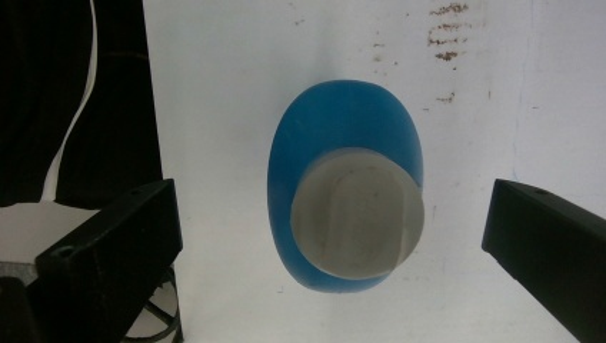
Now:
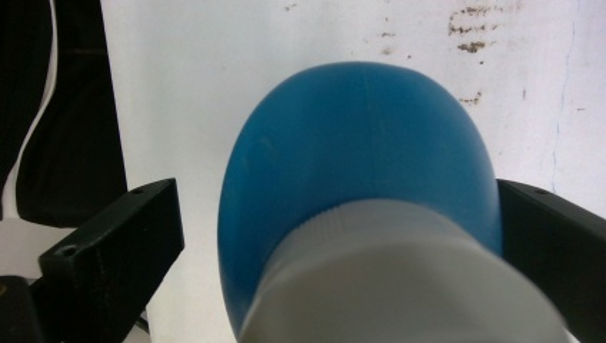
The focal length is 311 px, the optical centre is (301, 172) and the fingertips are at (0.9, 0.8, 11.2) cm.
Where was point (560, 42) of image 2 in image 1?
[518, 52]
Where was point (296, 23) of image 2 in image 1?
[304, 35]
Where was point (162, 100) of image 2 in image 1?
[192, 98]
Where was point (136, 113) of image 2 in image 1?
[171, 109]
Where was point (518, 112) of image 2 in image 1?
[484, 109]
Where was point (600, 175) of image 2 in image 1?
[551, 162]
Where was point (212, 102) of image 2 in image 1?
[234, 100]
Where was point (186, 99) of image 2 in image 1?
[212, 97]
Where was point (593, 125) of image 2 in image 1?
[545, 120]
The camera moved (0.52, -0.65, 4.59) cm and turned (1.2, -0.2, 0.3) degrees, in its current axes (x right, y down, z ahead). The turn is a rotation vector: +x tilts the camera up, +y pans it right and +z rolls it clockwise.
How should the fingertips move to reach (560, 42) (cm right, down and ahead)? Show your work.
Match in image 1: (518, 52)
Lens distortion: small
With the camera's turn undone = (518, 52) rotated by (-1.2, 0.2, -0.3) degrees = (517, 58)
Shift in x = 517 - 560 = -43 px
Pixels from centre = 517 - 301 = 216 px
Depth = (focal length * move right - pixels from centre * move ahead) / shift = (311 * 0.52 - 216 * 4.59) / (-43) = (161.72 - 991.44) / (-43) = -829.72 / (-43) = 19.3 cm
Right of the camera ~ 16.2 cm
Down from the camera ~ -8.2 cm
From the fingertips = (right, down, depth) - fingertips = (16.2, -8.2, 19.3) - (0.9, 0.8, 11.2) = (15.3, -9.0, 8.1) cm
Between the fingers? no
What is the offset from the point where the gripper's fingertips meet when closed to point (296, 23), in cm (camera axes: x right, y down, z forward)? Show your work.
Match in image 1: (304, 35)
Lens distortion: small
With the camera's turn undone = (304, 35) rotated by (-1.2, 0.2, -0.3) degrees = (304, 43)
Shift in y = 43 - 23 = 20 px
Pixels from centre = 43 - 172 = -129 px
Depth = (focal length * move down - pixels from centre * move ahead) / shift = (311 * (-0.65) - (-129) * 4.59) / 20 = (-202.15 - (-592.11)) / 20 = 389.96 / 20 = 19.5 cm
Right of the camera = (x - centre x) * depth / focal length = (296 - 301) * 19.5 / 311 = -0.3 cm
Down from the camera = (y - centre y) * depth / focal length = (23 - 172) * 19.5 / 311 = -9.3 cm
From the fingertips = (right, down, depth) - fingertips = (-0.3, -9.3, 19.5) - (0.9, 0.8, 11.2) = (-1.2, -10.1, 8.3) cm
Between the fingers? no
